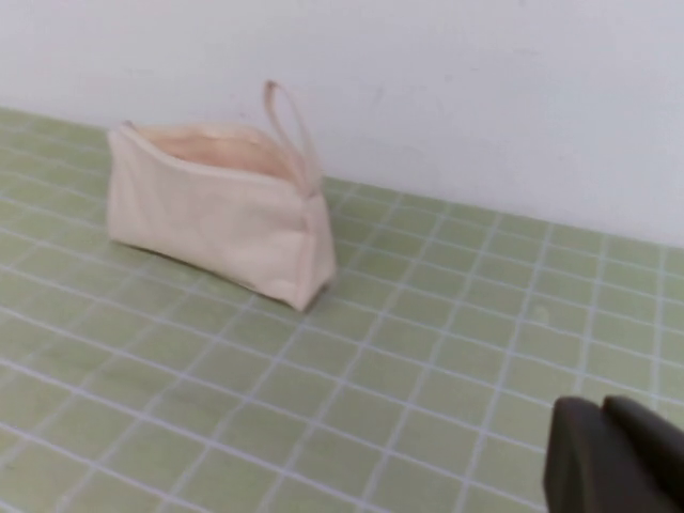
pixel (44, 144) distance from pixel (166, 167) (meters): 0.29
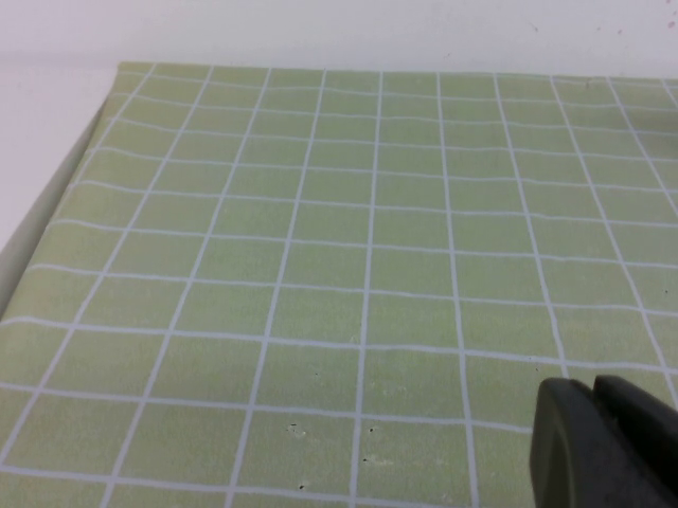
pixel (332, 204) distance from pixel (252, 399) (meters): 0.18
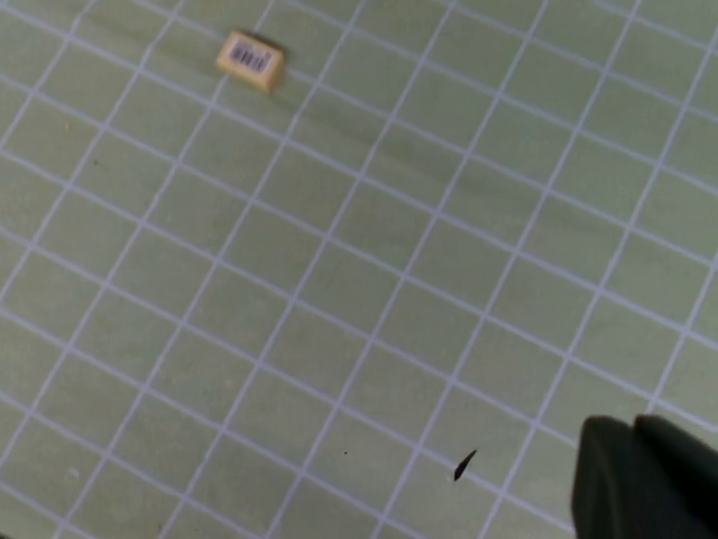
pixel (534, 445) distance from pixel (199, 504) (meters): 0.18
